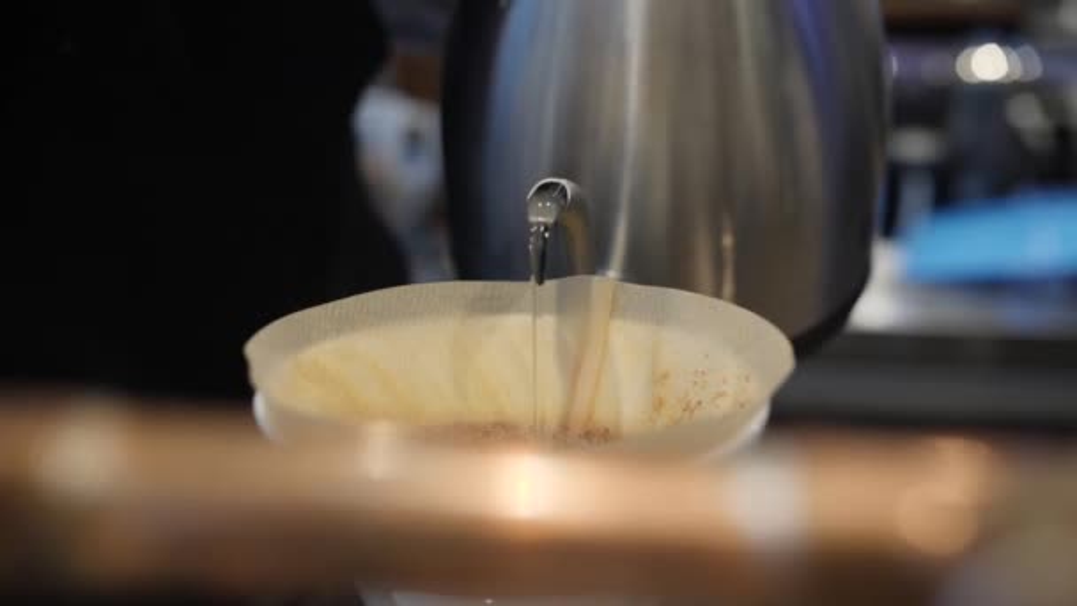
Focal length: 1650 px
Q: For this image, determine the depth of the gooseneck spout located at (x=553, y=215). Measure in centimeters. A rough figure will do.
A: about 37 cm
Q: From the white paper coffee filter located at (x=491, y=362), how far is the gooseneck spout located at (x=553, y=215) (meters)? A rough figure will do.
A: about 0.04 m
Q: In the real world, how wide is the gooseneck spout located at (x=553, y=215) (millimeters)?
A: about 13 mm
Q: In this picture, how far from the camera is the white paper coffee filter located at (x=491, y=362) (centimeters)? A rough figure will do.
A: about 37 cm
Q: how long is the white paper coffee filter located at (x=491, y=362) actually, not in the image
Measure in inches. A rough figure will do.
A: about 5 in
